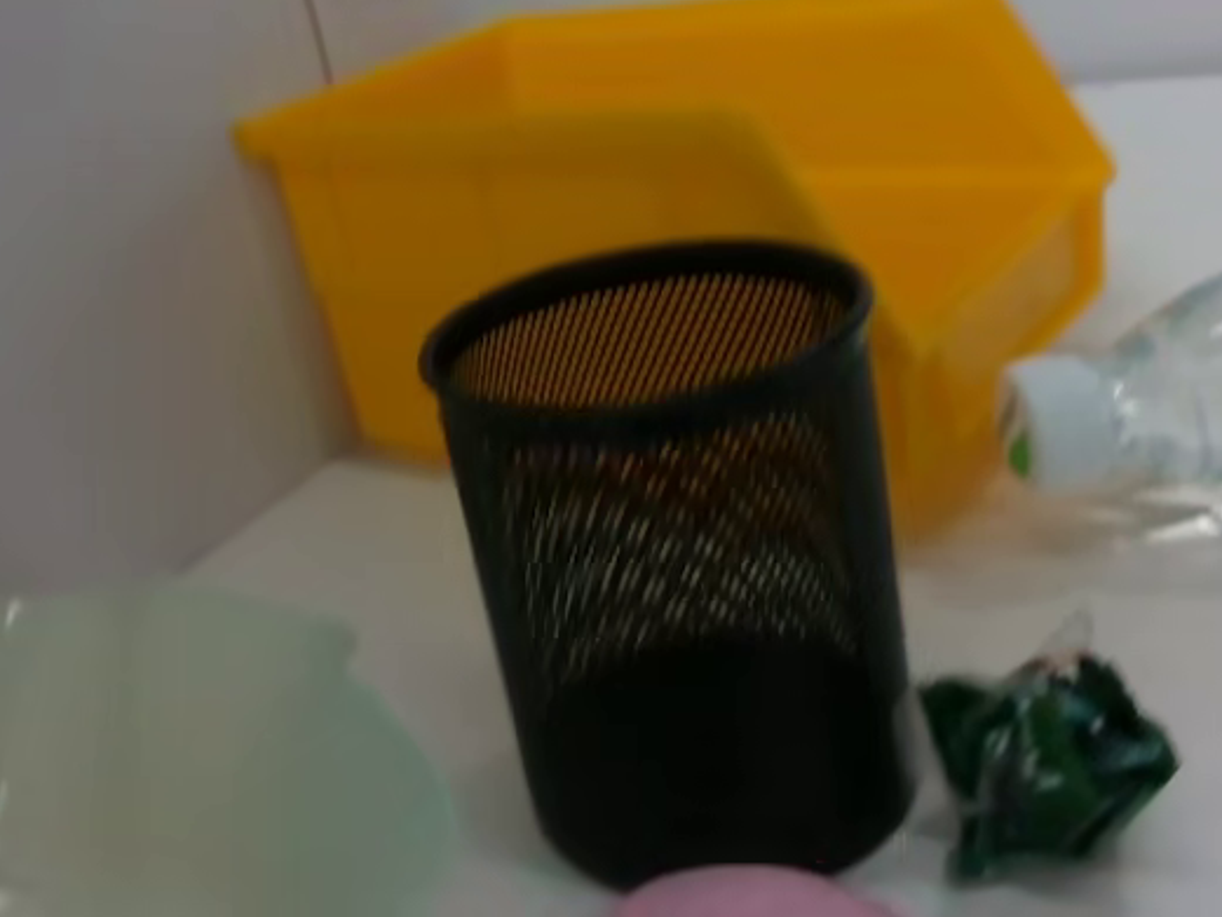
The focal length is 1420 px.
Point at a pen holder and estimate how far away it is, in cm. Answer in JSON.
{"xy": [679, 564], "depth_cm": 24.8}
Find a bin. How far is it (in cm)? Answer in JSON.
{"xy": [704, 144], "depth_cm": 33.4}
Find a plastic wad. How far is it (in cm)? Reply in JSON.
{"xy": [1047, 761], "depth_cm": 24.8}
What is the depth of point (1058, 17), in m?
0.733
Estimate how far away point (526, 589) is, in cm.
26.0
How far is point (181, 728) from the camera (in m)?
0.299
